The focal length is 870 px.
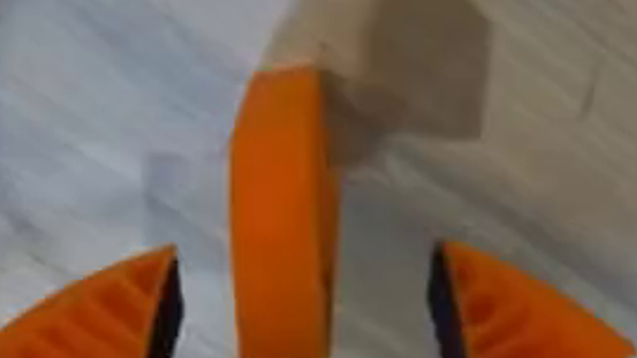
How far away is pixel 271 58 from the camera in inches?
9.83

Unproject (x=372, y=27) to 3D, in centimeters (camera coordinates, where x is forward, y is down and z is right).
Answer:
(24.5, -4.2, 1.5)

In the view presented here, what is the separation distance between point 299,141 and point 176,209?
8.4 centimetres

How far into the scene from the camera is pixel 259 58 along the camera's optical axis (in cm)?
25.0

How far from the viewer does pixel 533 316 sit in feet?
0.564

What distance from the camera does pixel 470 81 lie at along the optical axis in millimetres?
250

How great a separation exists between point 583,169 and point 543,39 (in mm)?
42

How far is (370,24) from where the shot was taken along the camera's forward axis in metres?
0.245

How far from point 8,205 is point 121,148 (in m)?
0.043

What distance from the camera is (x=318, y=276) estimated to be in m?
0.181

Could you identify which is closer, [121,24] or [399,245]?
[121,24]

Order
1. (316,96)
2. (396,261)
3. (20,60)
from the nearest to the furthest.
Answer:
(316,96)
(20,60)
(396,261)

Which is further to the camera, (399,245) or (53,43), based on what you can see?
(399,245)

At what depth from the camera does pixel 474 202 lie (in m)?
0.265

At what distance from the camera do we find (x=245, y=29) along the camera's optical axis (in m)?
0.246

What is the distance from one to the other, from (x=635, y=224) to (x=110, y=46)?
0.541 feet

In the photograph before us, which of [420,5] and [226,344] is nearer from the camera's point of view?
[420,5]

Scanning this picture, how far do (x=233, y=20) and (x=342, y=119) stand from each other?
42 millimetres

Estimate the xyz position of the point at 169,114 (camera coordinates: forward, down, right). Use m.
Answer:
(0.257, -0.019, -0.044)

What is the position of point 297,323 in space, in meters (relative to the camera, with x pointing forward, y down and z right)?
(0.181, 0.031, -0.005)

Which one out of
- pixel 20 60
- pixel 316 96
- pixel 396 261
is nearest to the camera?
pixel 316 96

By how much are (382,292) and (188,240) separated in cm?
6.5

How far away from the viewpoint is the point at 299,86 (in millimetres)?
231
